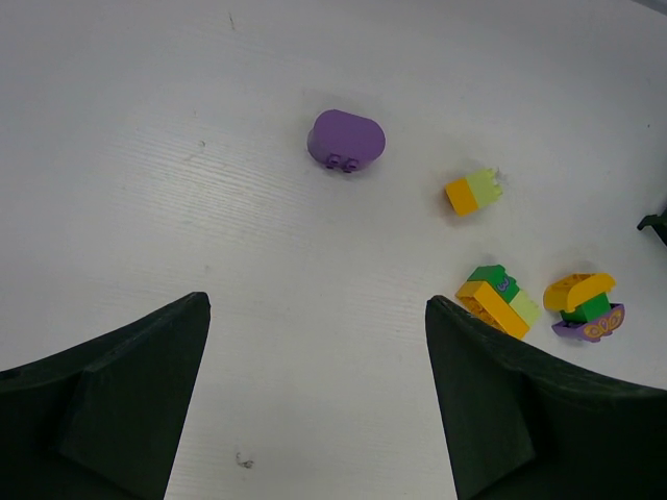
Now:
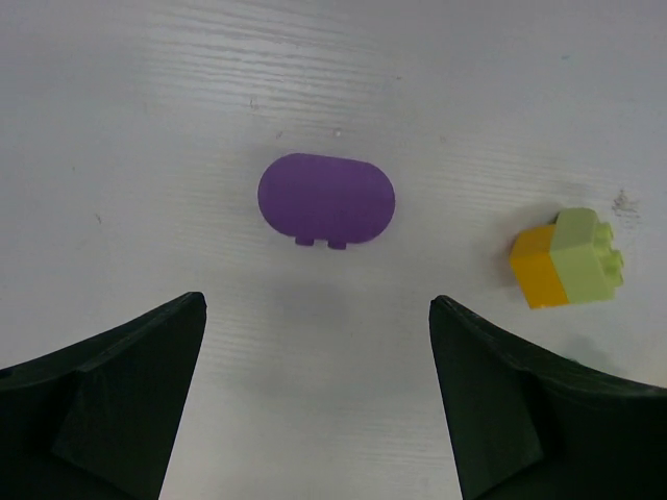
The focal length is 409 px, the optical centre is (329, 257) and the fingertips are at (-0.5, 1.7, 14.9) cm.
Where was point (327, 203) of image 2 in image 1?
[350, 138]
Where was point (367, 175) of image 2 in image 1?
[371, 126]
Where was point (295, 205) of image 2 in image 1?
[333, 137]
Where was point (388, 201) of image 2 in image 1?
[381, 141]
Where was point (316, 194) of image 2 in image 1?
[345, 133]
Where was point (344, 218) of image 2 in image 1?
[359, 147]
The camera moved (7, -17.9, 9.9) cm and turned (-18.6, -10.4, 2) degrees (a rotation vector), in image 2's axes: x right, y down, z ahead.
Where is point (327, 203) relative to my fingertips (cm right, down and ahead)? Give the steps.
Same point in image 1: (350, 138)
Lens distortion: small
Without the rotation = (350, 138) rotated by (18.6, 10.4, -2) degrees = (429, -36)
Shift in y = -36 - 203 = -239 px
Pixels from centre = -36 - 257 = -293 px
Depth = (focal length × move down - pixels from centre × move ahead) / shift = (409 × (-17.9) - (-293) × 9.9) / (-239) = (-7321.1 - (-2900.7)) / (-239) = -4420.4 / (-239) = 18.5 cm
Right of the camera = (x - centre x) × depth / focal length = (327 - 329) × 18.5 / 409 = -0.1 cm
Down from the camera = (y - centre y) × depth / focal length = (203 - 257) × 18.5 / 409 = -2.4 cm
Offset = (right, down, depth) - fingertips = (-0.1, -2.4, 18.5) - (-0.5, 1.7, 14.9) = (0.4, -4.1, 3.6) cm
Between the fingers? no
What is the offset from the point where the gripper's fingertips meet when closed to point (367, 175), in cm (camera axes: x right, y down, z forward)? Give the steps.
Same point in image 1: (371, 126)
Lens distortion: small
Without the rotation = (371, 126) rotated by (18.6, 10.4, -2) degrees = (456, -57)
Shift in y = -57 - 175 = -232 px
Pixels from centre = -57 - 257 = -314 px
Depth = (focal length × move down - pixels from centre × move ahead) / shift = (409 × (-17.9) - (-314) × 9.9) / (-232) = (-7321.1 - (-3108.6)) / (-232) = -4212.5 / (-232) = 18.2 cm
Right of the camera = (x - centre x) × depth / focal length = (367 - 329) × 18.2 / 409 = 1.7 cm
Down from the camera = (y - centre y) × depth / focal length = (175 - 257) × 18.2 / 409 = -3.6 cm
Offset = (right, down, depth) - fingertips = (1.7, -3.6, 18.2) - (-0.5, 1.7, 14.9) = (2.2, -5.3, 3.3) cm
Between the fingers? no
